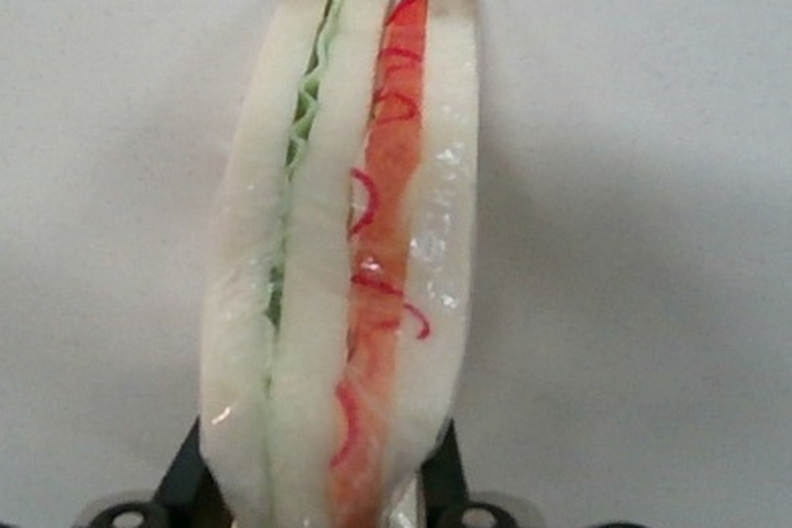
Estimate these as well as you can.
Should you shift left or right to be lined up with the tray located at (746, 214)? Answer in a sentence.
The tray located at (746, 214) is positioned to the gripper's right.
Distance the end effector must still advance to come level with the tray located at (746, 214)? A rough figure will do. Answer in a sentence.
Moving straight along its axis, the tool tip reaches the level of the tray located at (746, 214) after 4 cm.
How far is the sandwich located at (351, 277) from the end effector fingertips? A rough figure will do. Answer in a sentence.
The distance from the fingertips to the sandwich located at (351, 277) is 5 cm.
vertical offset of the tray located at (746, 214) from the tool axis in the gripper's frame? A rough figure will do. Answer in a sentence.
The TCP, moving up or down in the tool frame to center on the tray located at (746, 214), needs to go 4 cm up.
